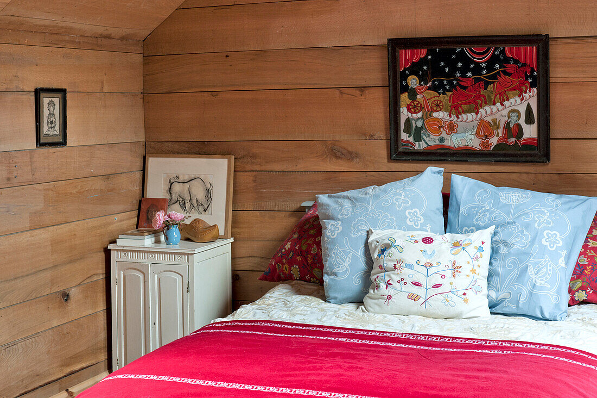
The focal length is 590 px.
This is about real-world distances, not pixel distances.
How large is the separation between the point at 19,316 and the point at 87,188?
2.07ft

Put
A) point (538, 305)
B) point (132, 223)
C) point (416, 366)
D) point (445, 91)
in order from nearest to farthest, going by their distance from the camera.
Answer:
point (416, 366), point (538, 305), point (445, 91), point (132, 223)

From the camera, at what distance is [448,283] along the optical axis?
1905 millimetres

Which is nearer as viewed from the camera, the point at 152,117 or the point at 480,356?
the point at 480,356

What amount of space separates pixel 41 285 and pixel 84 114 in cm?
78

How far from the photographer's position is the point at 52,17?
241 cm

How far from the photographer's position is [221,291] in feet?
9.34

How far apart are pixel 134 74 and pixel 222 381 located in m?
2.06

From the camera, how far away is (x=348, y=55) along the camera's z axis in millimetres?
2693

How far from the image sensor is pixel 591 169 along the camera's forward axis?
2430 millimetres

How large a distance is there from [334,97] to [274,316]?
1187 mm

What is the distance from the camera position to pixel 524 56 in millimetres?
2434

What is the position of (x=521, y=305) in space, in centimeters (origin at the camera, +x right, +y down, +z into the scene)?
(73, 35, 192)

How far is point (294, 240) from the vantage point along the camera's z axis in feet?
7.92

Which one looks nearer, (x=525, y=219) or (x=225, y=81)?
(x=525, y=219)

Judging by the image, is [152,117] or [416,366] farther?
[152,117]

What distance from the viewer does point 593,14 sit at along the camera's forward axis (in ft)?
7.77

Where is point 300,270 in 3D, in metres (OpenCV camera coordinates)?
(0.01, 0.28, 2.35)

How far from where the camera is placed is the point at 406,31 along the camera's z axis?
260 centimetres

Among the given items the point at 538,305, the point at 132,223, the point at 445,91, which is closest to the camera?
the point at 538,305

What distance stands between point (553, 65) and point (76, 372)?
2479 mm

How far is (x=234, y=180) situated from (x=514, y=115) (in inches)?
52.5

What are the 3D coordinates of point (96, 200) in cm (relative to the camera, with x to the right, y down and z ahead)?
(-94, 1, 276)
